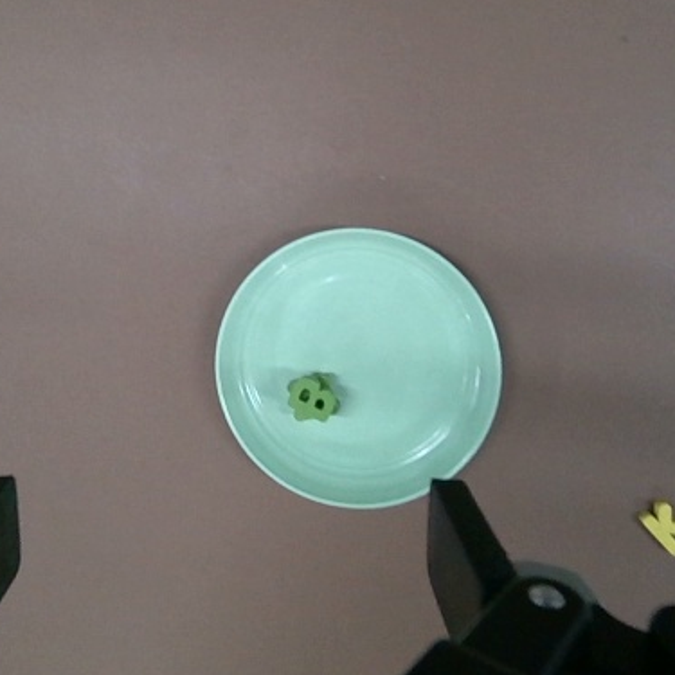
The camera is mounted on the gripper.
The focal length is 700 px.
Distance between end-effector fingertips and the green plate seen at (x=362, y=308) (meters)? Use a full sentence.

The separation between the fingertips and the green plate seen at (x=362, y=308) measures 0.354 m.

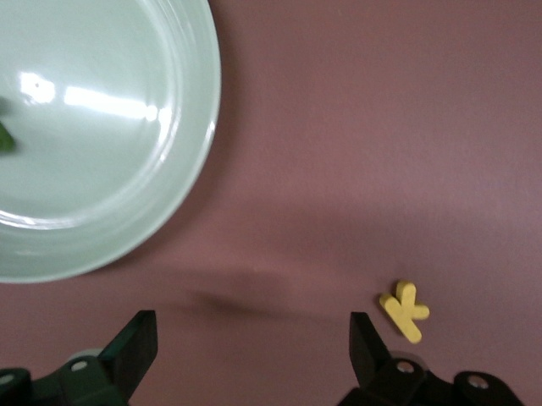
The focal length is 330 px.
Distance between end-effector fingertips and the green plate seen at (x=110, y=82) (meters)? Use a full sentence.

The separation between the fingertips and the green plate seen at (x=110, y=82) measures 0.149 m.

